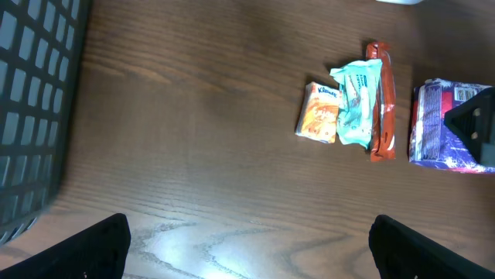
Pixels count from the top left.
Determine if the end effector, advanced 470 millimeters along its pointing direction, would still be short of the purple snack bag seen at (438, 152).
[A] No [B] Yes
A
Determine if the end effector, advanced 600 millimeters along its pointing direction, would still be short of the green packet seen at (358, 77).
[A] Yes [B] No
B
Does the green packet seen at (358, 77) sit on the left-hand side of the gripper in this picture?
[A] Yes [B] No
B
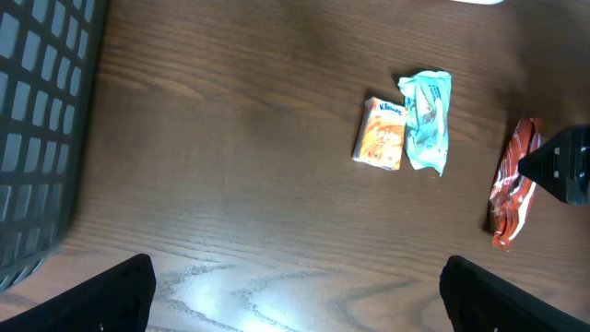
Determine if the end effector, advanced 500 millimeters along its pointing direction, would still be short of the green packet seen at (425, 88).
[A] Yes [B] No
B
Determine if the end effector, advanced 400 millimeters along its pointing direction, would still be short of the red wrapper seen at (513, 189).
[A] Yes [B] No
B
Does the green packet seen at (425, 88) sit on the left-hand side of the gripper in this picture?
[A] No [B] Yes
A
